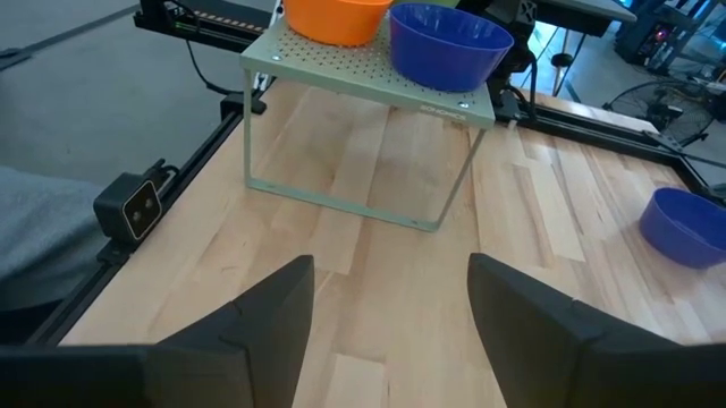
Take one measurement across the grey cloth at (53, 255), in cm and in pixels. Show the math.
Actual size ≈ 20.0 cm
Edges: (53, 178), (53, 300)
Apparent size = 300 − 178 = 122 px
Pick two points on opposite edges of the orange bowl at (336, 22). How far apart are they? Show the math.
Actual size ≈ 9.1 cm
Edges: (288, 23), (379, 23)
Apparent size = 379 − 288 = 91 px
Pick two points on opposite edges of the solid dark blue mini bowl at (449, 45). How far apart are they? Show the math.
Actual size ≈ 10.0 cm
Edges: (391, 34), (498, 63)
Apparent size = √((498 − 391)² + (63 − 34)²) = 111 px
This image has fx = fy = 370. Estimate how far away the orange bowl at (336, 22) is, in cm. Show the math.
Depth = focal length × actual size ÷ apparent size = 370 × 9.1 ÷ 91 = 37.0 cm
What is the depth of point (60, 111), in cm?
180.6
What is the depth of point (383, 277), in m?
0.37
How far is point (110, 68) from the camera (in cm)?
217.1
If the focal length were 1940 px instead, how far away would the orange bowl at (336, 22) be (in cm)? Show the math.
Depth = focal length × actual size ÷ apparent size = 1940 × 9.1 ÷ 91 = 194.0 cm
